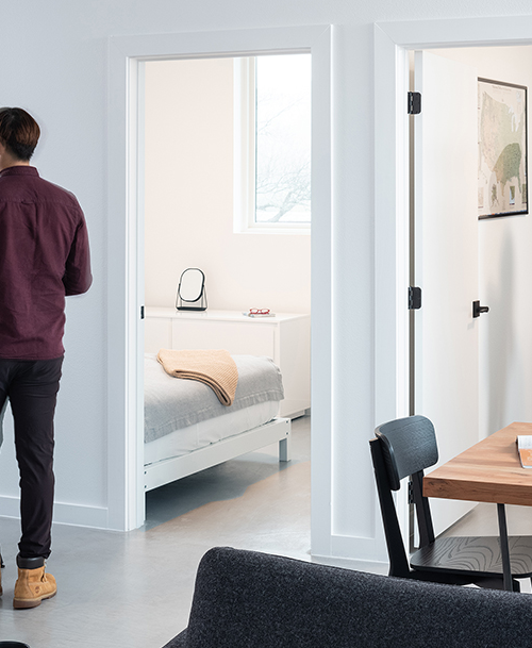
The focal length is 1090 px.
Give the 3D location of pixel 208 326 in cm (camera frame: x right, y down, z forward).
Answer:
(-40, 2, 763)

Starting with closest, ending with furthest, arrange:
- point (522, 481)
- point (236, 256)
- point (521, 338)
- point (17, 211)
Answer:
point (522, 481) → point (17, 211) → point (521, 338) → point (236, 256)

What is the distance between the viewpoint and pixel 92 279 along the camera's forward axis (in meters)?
4.38

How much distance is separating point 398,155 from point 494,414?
164cm

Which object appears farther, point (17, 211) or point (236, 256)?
point (236, 256)

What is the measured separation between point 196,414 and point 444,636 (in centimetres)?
398

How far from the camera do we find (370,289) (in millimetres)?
4366

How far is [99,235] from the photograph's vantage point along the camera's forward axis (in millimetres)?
4861

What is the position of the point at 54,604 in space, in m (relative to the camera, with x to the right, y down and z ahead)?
(-0.76, 1.01, 3.90)

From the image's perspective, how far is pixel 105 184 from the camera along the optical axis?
485 cm

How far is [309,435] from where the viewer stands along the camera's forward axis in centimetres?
749

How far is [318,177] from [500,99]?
155cm

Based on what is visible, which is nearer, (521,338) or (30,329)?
(30,329)

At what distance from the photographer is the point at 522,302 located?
579cm

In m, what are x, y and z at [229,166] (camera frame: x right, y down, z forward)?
(-0.28, -1.19, 8.36)

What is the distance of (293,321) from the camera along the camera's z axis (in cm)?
754

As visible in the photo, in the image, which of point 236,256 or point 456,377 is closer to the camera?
point 456,377

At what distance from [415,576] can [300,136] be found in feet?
19.1

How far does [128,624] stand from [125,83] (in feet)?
7.63

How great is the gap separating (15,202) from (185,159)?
4.81 metres

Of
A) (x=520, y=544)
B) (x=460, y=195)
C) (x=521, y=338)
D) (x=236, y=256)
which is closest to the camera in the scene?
(x=520, y=544)

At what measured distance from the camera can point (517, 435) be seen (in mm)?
3114

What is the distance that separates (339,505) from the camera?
14.6ft
